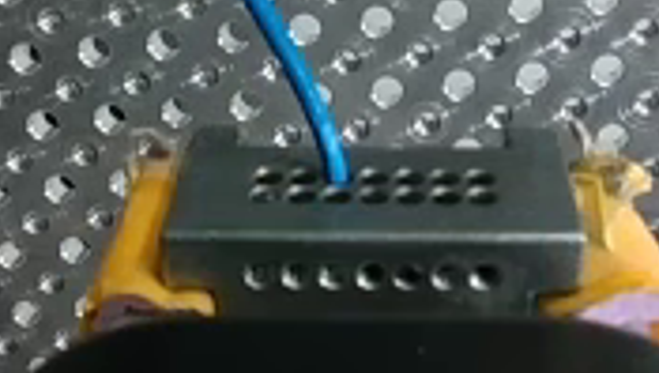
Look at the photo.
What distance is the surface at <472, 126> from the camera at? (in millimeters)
311mm
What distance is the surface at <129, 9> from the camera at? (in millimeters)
313mm
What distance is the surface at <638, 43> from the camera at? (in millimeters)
295mm
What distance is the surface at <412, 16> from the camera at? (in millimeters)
301mm
